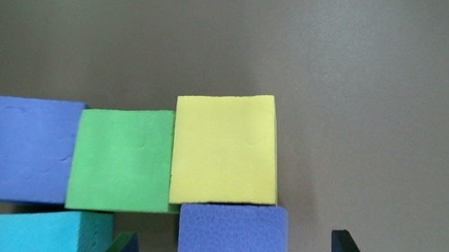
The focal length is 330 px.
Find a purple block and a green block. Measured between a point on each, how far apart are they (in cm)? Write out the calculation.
Purple block: at (30, 133), depth ≈ 19.0 cm
Green block: at (120, 171), depth ≈ 18.1 cm
Offset across the image ≈ 6.1 cm
Depth offset = 19.0 - 18.1 = 0.9 cm
Total distance = √(offset across the image² + depth offset²) = √(6.1² + 0.9²) = 6.2 cm
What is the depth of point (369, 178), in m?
0.234
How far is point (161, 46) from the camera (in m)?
0.278
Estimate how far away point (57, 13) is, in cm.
29.7
